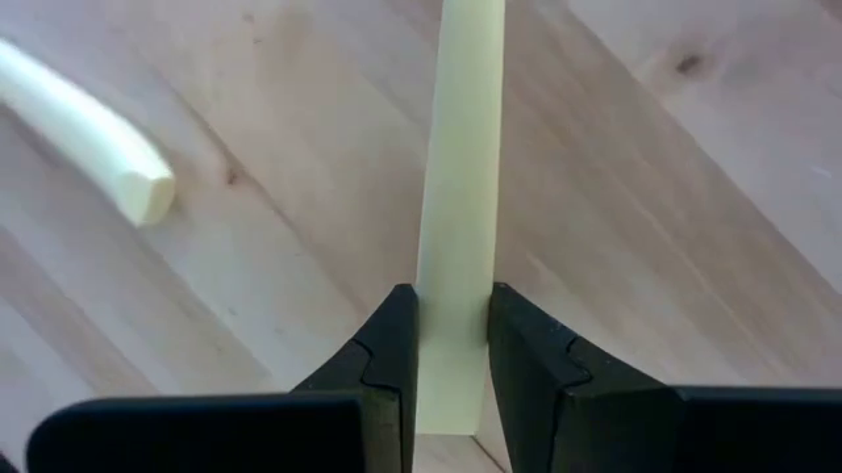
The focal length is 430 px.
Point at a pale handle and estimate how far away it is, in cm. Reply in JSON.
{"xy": [98, 139], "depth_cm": 12.8}
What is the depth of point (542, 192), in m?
0.105
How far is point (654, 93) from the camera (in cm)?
9.4
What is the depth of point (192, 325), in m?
0.144
